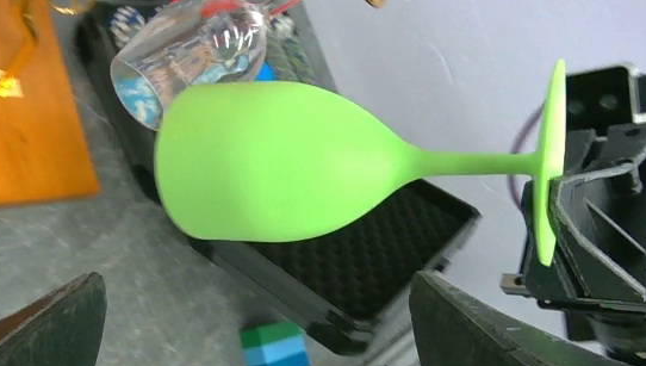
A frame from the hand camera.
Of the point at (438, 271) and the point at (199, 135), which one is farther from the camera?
The point at (438, 271)
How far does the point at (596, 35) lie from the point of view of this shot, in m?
0.718 m
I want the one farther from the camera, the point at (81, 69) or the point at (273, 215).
The point at (81, 69)
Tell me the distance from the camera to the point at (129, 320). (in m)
0.448 m
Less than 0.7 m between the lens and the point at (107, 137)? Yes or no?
Yes
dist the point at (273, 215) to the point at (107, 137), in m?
0.345 m
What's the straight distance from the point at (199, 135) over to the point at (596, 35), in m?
0.659 m
